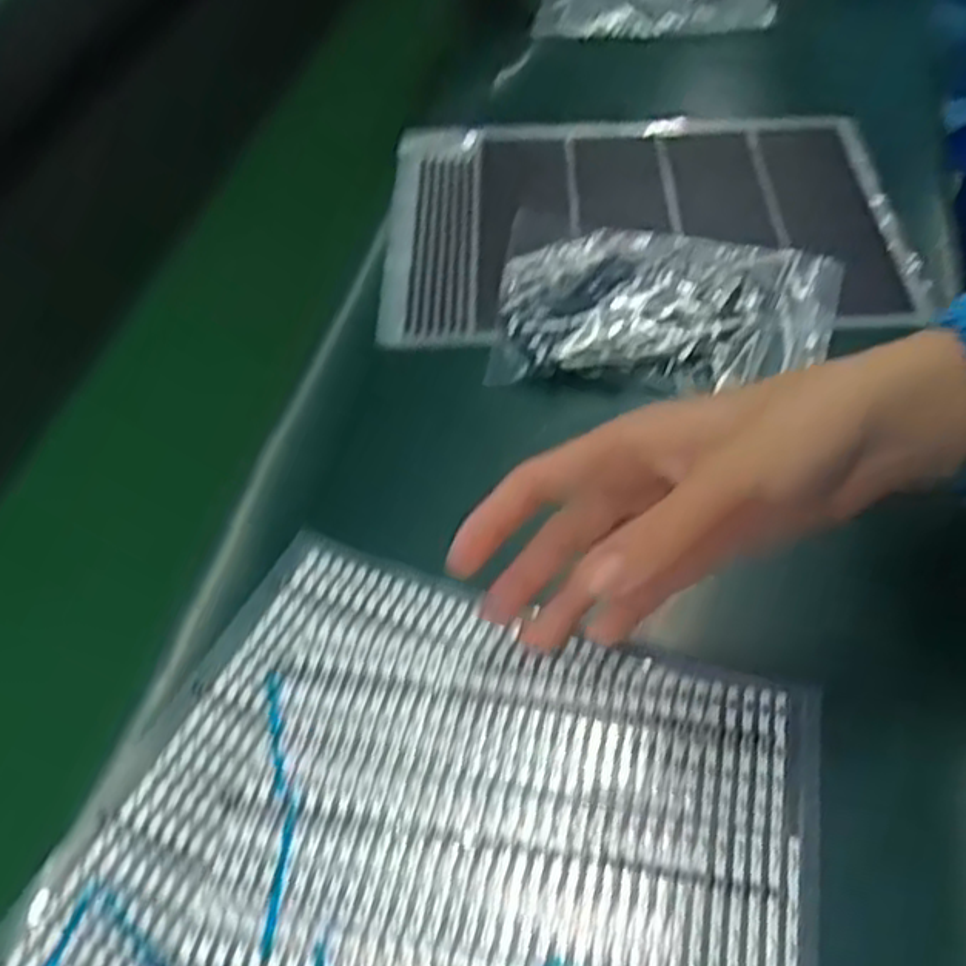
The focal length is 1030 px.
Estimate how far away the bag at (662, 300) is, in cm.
56.6
